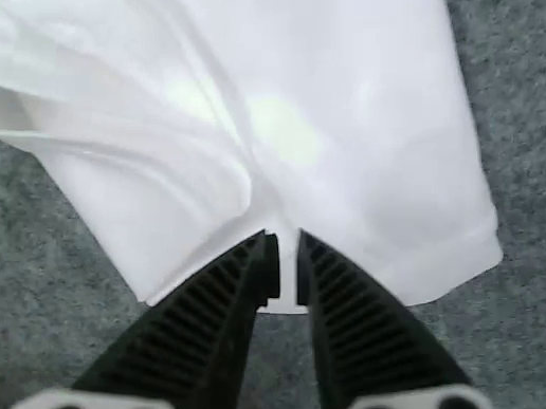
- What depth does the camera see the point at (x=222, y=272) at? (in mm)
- 115 mm
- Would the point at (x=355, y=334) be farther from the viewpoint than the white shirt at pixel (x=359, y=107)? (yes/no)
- no
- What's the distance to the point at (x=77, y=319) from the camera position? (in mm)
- 228 mm
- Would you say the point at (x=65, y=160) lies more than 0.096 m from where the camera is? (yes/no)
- yes
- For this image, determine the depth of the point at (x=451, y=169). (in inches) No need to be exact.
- 7 in
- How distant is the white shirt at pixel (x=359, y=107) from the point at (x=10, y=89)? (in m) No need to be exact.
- 0.12 m
